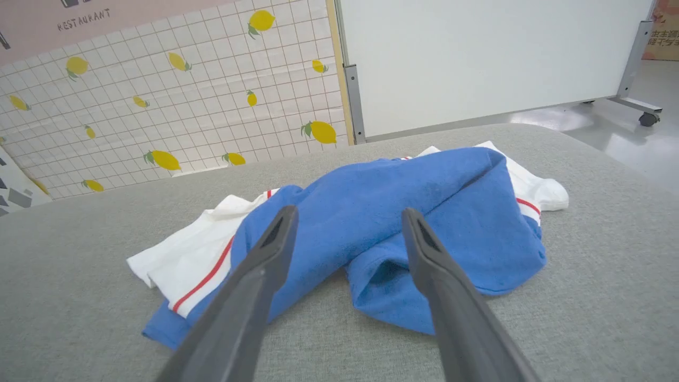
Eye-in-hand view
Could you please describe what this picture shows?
A crumpled blue and white garment with red stripes lies on a grey surface, with two dark gripper fingers in front of it and decorated panels and a white board behind.
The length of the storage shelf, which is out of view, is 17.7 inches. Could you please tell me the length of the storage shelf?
17.7 inches
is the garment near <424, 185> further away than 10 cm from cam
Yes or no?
Yes
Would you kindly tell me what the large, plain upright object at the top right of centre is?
It looks like a whiteboard on a wheeled stand.
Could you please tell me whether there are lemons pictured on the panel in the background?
Yes, there are.
